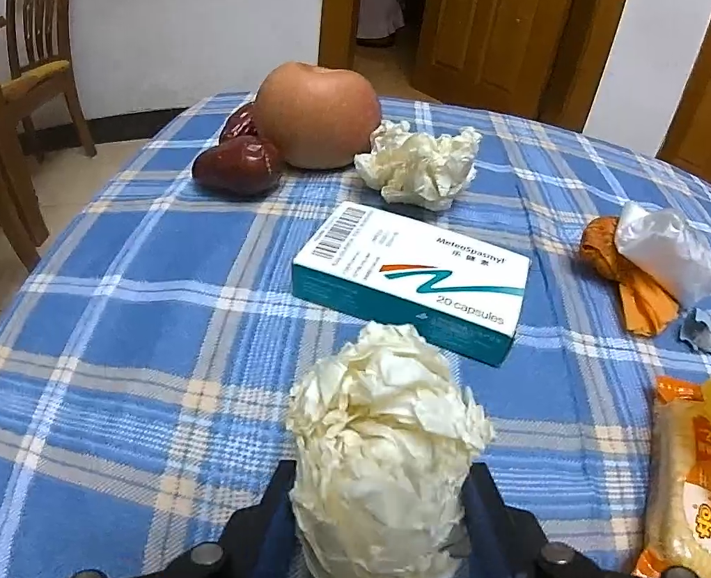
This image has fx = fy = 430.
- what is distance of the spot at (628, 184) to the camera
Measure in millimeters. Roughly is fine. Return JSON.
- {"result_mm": 295}
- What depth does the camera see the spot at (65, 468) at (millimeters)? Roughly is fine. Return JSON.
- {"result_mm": 115}
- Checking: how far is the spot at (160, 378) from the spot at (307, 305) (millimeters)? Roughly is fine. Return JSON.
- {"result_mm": 65}
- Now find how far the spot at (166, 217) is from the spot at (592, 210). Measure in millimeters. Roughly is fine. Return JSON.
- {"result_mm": 261}
